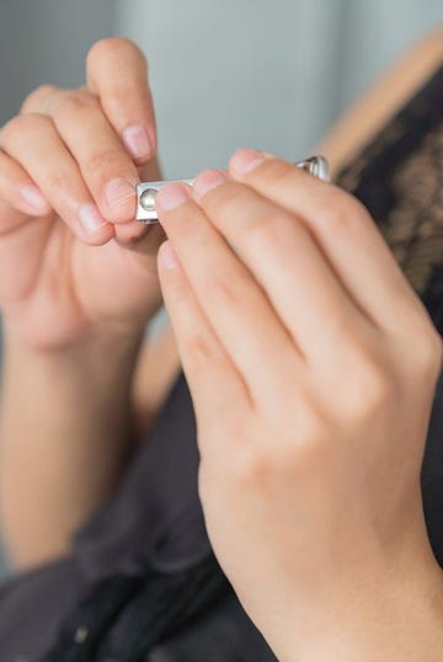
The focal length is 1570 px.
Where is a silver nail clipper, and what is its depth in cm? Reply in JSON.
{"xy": [153, 188], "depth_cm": 59.4}
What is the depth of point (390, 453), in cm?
51.9
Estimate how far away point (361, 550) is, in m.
0.532
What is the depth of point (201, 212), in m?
0.546
